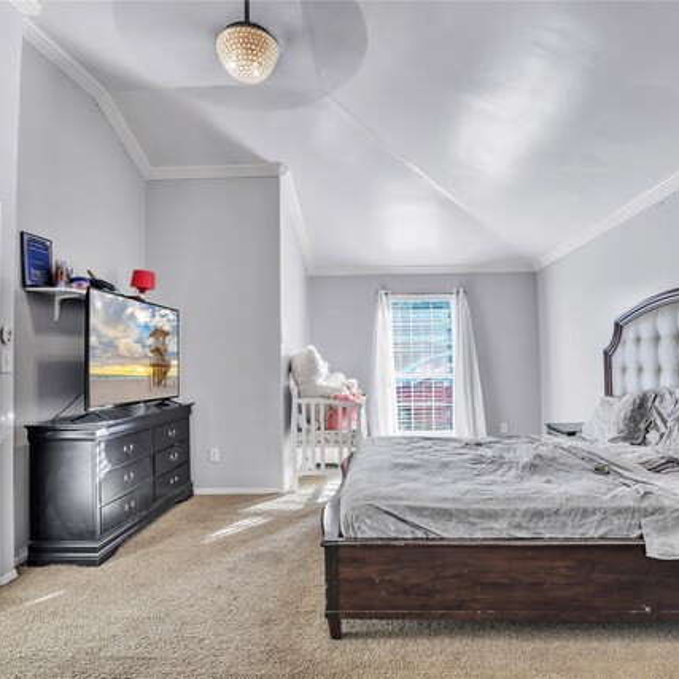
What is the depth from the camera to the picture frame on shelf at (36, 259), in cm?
278.9
